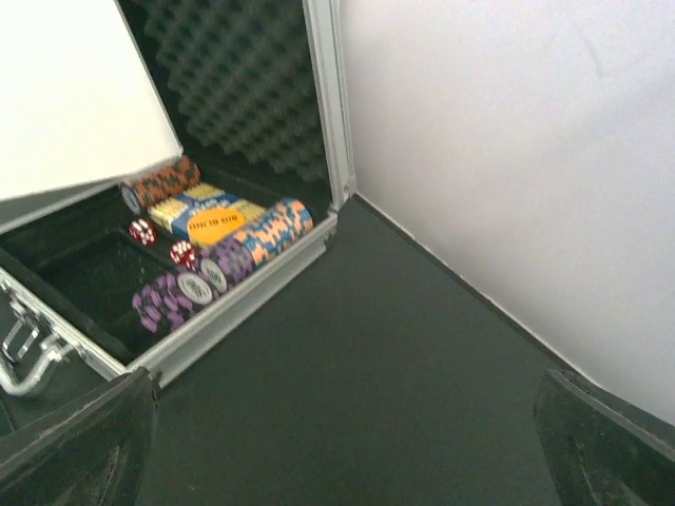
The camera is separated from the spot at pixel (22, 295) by 10 inches.
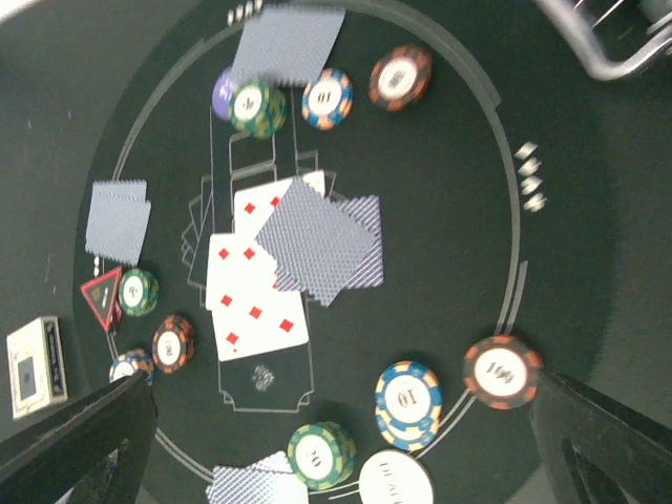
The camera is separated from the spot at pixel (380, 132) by 11 inches.
